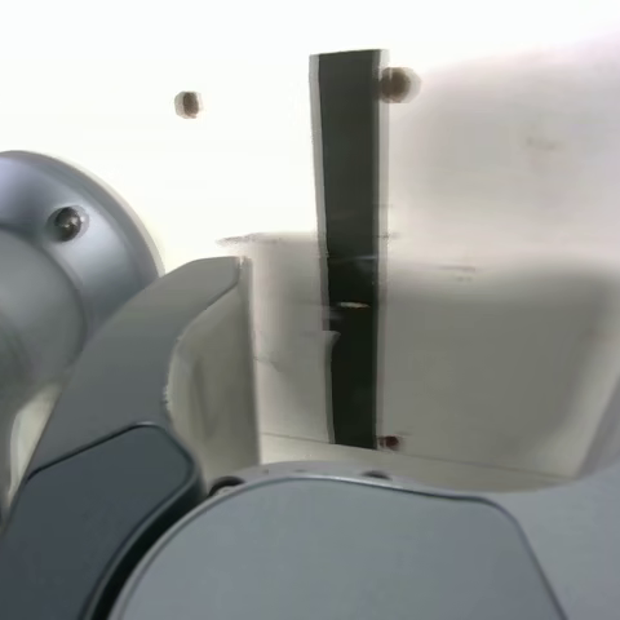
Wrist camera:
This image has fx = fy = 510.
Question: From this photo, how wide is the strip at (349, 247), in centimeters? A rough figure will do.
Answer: 2 centimeters

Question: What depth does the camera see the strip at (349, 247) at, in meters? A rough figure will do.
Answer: 0.17 meters

